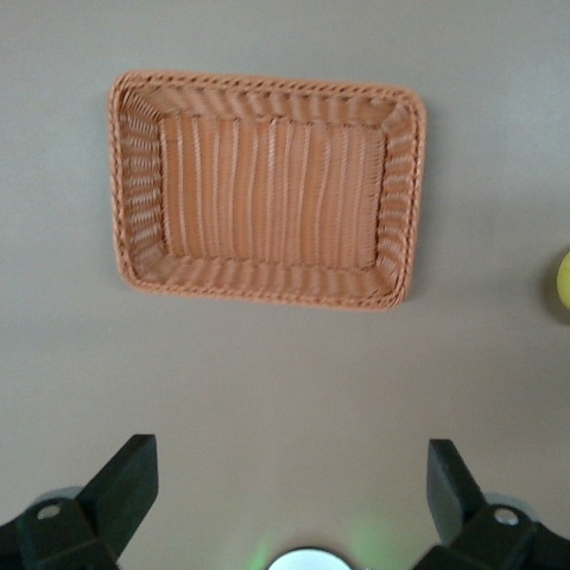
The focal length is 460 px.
**Question:** Before grasping the brown wicker basket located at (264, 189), what lateral and vertical alignment move is needed?
**Answer:** Translate 6.1 centimetres left and 15.0 centimetres up.

**Question:** How far ahead of your fingertips is the brown wicker basket, counting only the way the gripper faces?
**Answer:** 41.6 centimetres along the approach axis.

